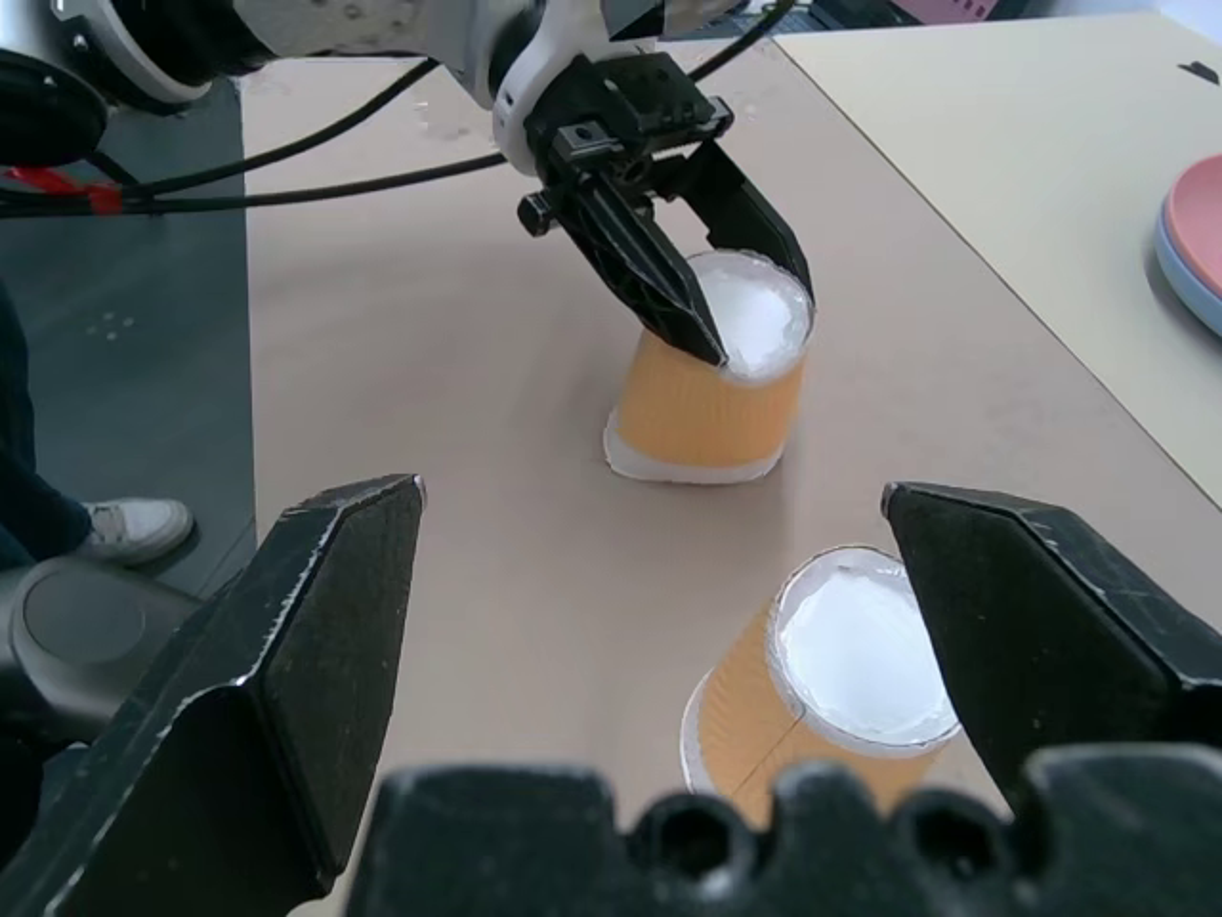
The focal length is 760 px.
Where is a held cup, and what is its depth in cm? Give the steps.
Location: (716, 392)
Edge pixels: (677, 482), (766, 258)
Span in pixels = sqrt((766 - 677)^2 + (482 - 258)^2) = 241 px
Actual span: about 9.1 cm
Distance from the camera = focal length * actual span / span in pixels = 760 * 9.1 / 241 = 28.7 cm
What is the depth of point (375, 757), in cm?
7.8
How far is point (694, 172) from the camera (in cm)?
29.1
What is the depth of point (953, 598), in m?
0.087
